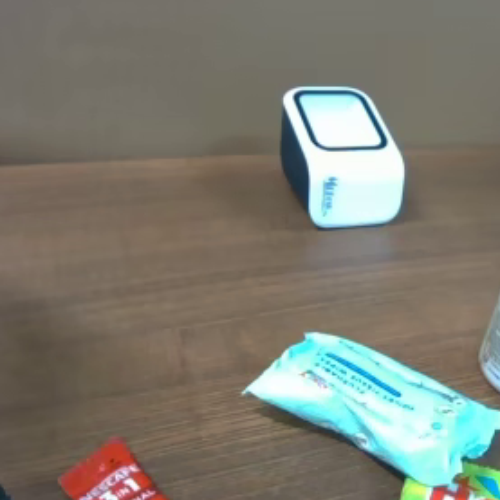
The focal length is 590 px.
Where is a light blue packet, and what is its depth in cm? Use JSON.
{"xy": [343, 387], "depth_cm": 32.2}
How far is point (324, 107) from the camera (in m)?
0.527
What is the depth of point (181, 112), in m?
0.587
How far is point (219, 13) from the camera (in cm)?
54.3
